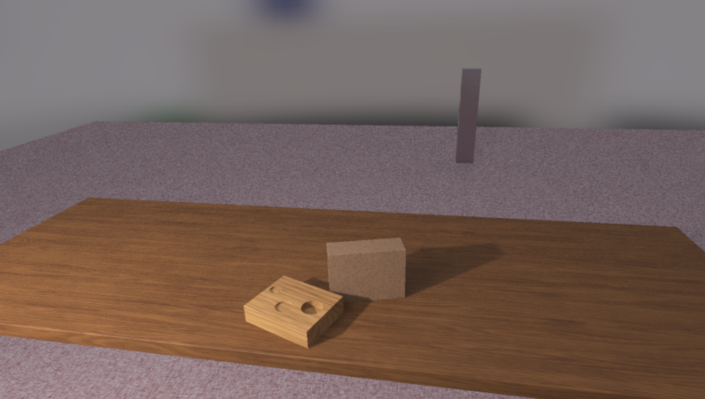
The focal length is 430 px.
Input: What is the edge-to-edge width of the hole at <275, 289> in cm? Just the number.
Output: 2.2
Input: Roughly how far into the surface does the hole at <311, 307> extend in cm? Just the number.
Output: 1.5
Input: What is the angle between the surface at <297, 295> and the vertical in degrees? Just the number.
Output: 90
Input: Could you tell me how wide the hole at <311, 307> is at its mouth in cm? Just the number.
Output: 3.9
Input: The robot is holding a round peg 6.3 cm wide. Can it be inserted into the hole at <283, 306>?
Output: No.
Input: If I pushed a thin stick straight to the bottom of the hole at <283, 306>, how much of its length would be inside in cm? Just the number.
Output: 0.4
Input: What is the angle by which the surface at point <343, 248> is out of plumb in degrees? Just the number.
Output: 90
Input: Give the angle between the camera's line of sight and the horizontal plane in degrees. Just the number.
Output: 23
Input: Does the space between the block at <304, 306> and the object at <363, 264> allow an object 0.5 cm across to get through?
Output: Yes.
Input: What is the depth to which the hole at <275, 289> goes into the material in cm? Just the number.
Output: 0.4
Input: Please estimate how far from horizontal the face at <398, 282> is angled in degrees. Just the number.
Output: 90
